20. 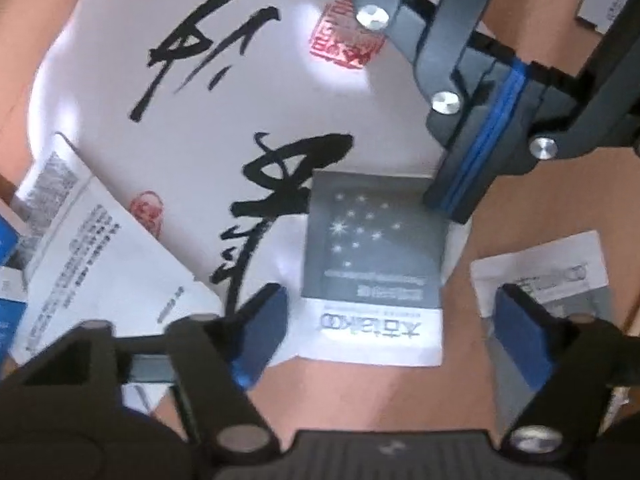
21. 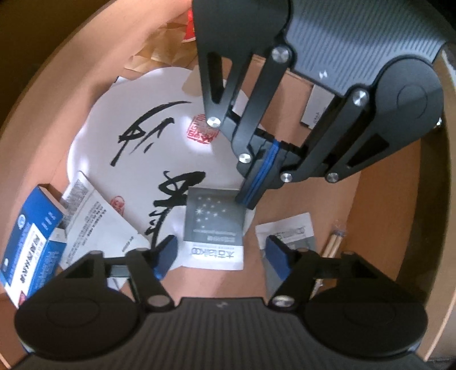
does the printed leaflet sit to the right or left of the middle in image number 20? Left
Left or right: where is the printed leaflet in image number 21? Left
